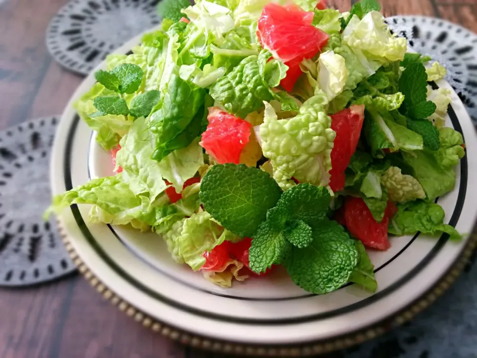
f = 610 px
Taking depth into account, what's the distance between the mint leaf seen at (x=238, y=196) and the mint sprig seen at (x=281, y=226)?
2.3 cm
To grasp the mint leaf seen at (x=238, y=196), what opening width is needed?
3.3 cm
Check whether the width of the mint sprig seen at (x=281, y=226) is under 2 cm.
no
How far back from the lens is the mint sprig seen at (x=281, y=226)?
26.7 cm
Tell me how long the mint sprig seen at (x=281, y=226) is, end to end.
7.7 cm
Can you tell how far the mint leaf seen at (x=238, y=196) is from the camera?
26.7 cm
